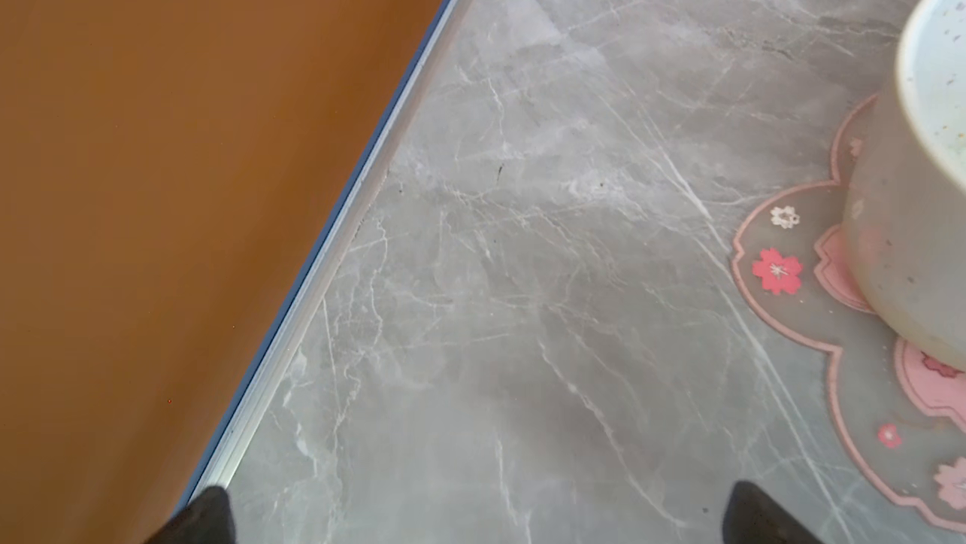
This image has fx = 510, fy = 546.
Input: How far is the white speckled mug @ (x=961, y=190) in front of your fingers, counting only the direction they point, in millimeters? Format: JSON
Output: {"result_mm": 35}
Input: Give me the in-plane correction for aiming the gripper at the white speckled mug @ (x=961, y=190). Use millimeters. Format: JSON Positive means left and up.
Output: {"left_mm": -100, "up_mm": 47}
